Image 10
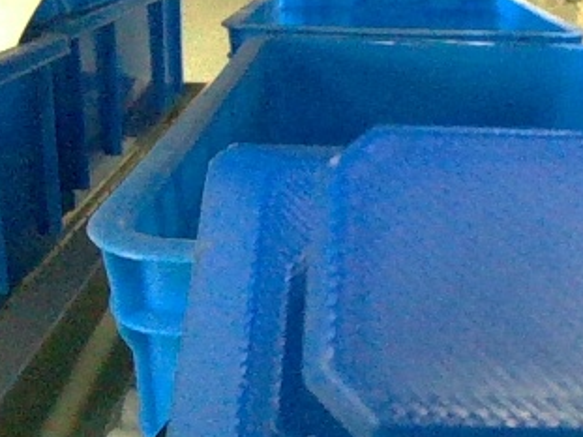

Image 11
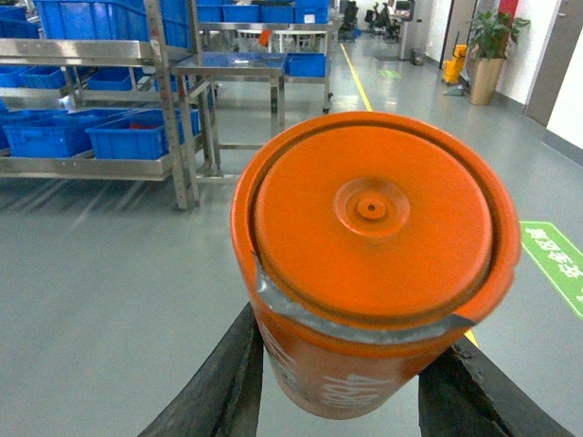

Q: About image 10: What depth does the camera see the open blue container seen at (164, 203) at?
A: The open blue container seen at (164, 203) sits about 11.4 inches away.
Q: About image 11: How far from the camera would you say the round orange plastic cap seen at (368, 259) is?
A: Its depth is about 2.5 inches.
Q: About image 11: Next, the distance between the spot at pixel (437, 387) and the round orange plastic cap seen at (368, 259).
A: ~1.3 inches
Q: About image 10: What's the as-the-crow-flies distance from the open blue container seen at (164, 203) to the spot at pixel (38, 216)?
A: They're about 12.5 inches apart.
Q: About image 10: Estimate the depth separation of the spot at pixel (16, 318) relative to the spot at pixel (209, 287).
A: Close to 16.2 inches.
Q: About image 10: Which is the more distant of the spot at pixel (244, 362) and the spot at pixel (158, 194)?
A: The spot at pixel (158, 194) sits farther back.
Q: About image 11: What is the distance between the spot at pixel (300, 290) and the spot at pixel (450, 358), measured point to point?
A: Estimated: 1.5 inches.
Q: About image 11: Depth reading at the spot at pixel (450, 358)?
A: That's 2.9 inches.
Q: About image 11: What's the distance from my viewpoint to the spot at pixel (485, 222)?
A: Around 2.5 inches.
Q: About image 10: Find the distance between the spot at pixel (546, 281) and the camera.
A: Approximately 2.4 inches.
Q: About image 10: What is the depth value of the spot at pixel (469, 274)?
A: It's 2.4 inches away.
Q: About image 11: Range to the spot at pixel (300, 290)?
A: 2.4 inches.
